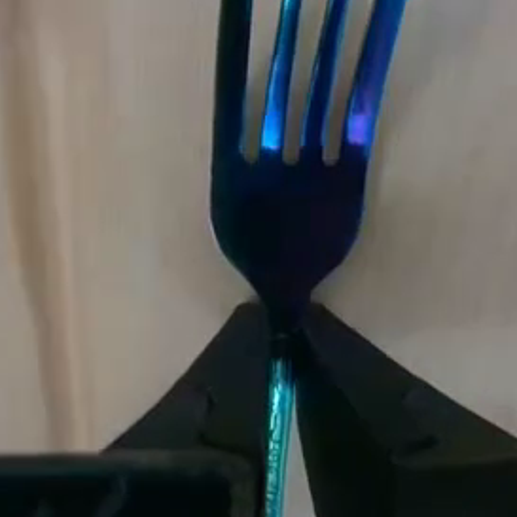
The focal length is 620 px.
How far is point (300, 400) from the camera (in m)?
0.090
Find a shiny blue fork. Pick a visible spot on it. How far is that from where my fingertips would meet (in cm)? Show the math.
Where the fingertips would meet: at (282, 327), depth ≈ 11.0 cm
Shiny blue fork: at (285, 205), depth ≈ 9.6 cm
Ahead = object depth - fingertip depth = 9.6 - 11.0 = -1.4 cm
Right of the fingertips ≈ -0.1 cm
Down from the fingertips ≈ -2.1 cm
Straight-line distance = √(ahead² + right² + down²) = √((-1.4)² + (-0.1)² + (-2.1)²) = 2.5 cm
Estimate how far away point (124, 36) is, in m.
0.091
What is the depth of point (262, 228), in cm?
9.7
